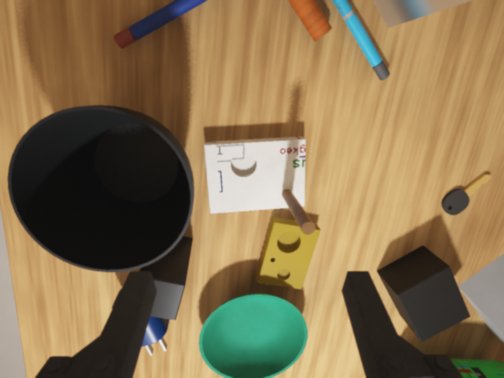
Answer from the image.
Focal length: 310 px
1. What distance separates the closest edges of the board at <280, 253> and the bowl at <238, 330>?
0.8 cm
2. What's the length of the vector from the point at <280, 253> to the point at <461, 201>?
16.9 cm
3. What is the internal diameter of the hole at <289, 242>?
2.1 cm
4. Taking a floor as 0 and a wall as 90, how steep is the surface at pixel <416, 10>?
90°
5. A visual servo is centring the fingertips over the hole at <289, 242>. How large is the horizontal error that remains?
6.4 cm
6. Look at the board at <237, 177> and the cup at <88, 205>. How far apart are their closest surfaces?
1.6 cm
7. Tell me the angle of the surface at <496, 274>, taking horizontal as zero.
37°
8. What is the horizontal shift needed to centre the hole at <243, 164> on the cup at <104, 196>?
8.1 cm
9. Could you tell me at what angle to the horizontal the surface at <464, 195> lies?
3°
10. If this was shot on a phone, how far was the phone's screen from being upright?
70°
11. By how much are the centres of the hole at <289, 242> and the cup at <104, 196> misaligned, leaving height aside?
13.8 cm
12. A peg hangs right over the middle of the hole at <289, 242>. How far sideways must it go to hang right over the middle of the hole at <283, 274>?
3.2 cm
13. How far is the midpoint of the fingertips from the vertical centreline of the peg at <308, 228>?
4.1 cm
